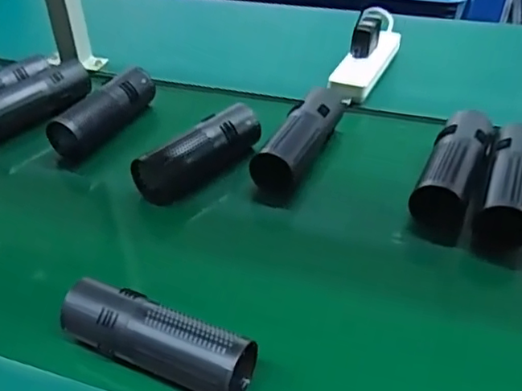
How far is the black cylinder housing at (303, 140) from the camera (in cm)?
69.5
